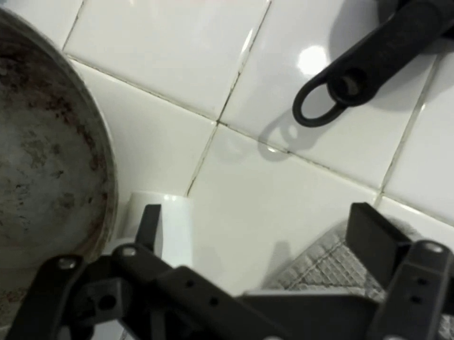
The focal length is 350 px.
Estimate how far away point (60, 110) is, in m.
0.20
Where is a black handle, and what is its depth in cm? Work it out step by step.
Location: (354, 76)
Edge pixels: (362, 39), (391, 76)
Apparent size = √((391 - 362)² + (76 - 39)²) = 47 px
Real size ≈ 2.3 cm
Distance = focal length × real size / apparent size = 350 × 2.3 / 47 = 17.1 cm
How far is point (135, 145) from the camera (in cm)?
22.2
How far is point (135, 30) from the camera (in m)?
0.23
